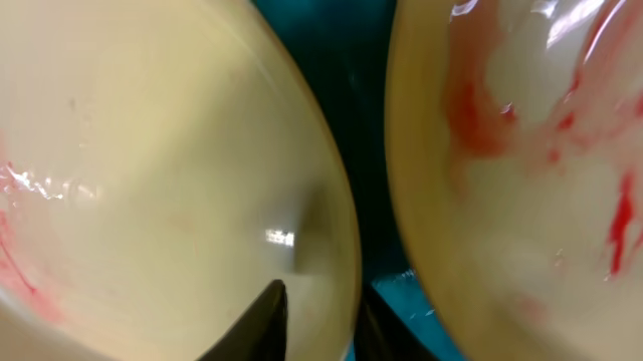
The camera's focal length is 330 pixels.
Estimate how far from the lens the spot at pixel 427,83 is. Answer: 86 millimetres
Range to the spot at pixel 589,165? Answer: 85 millimetres
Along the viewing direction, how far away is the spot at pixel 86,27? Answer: 98 millimetres
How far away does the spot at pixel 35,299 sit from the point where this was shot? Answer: 141 millimetres
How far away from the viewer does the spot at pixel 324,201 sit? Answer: 102 millimetres
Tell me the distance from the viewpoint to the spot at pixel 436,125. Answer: 88 millimetres
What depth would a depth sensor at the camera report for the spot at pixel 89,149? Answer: 114 millimetres
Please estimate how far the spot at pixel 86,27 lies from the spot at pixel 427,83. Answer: 102 millimetres
